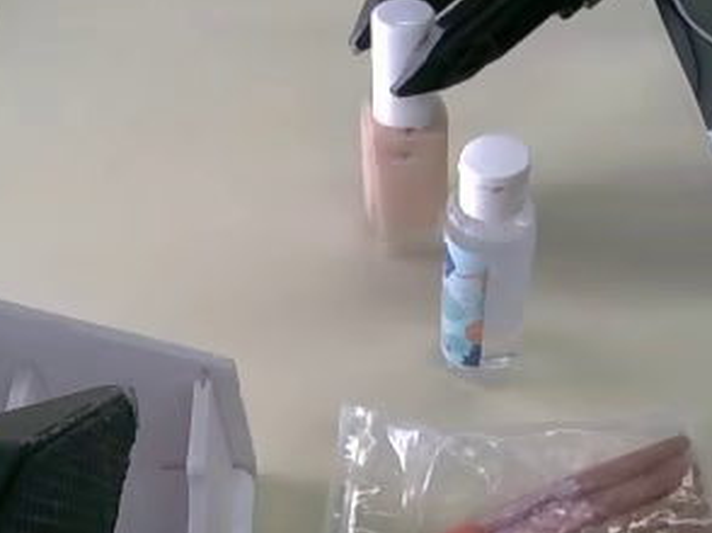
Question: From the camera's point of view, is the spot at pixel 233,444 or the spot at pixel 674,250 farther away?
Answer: The spot at pixel 674,250.

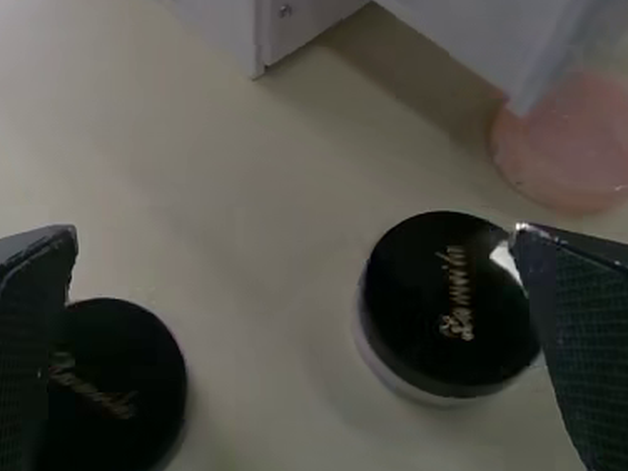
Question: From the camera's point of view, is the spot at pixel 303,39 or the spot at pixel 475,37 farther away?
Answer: The spot at pixel 303,39.

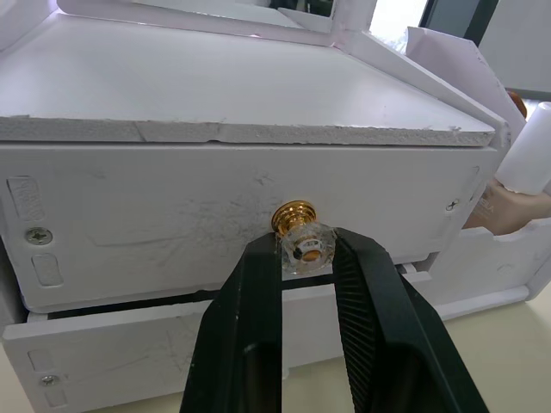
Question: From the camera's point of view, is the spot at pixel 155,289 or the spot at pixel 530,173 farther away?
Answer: The spot at pixel 530,173.

